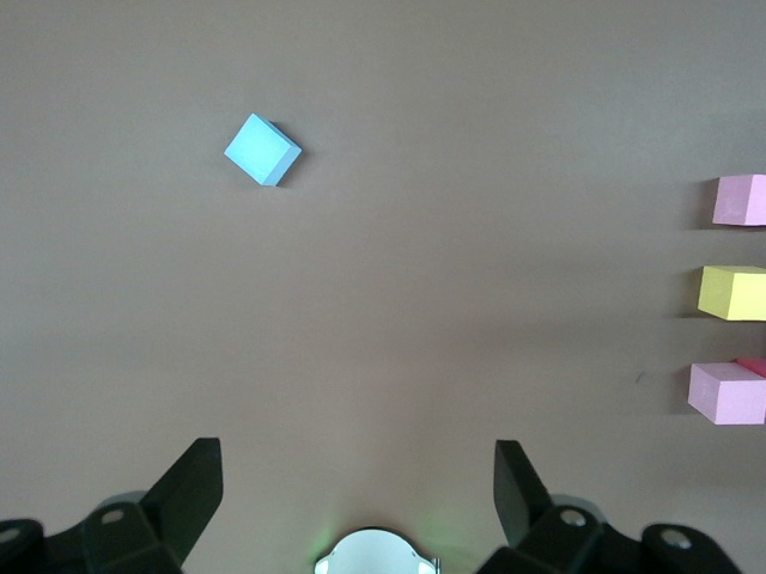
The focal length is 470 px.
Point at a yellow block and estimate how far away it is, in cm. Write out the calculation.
Pixel: (733, 293)
Endpoints: (731, 267), (731, 319)
Span in pixels = 319 - 267 = 52 px
Real span ≈ 6.5 cm
Distance = focal length × real span / span in pixels = 470 × 6.5 / 52 = 58.8 cm
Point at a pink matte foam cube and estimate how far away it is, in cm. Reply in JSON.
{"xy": [727, 391], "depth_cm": 58.8}
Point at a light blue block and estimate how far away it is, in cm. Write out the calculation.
Pixel: (261, 150)
Endpoints: (238, 133), (286, 169)
Span in pixels = √((286 - 238)² + (169 - 133)²) = 60 px
Real span ≈ 7.0 cm
Distance = focal length × real span / span in pixels = 470 × 7.0 / 60 = 54.8 cm
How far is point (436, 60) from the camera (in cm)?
58.0
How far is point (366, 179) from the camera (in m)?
0.616
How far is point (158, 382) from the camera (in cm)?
69.3
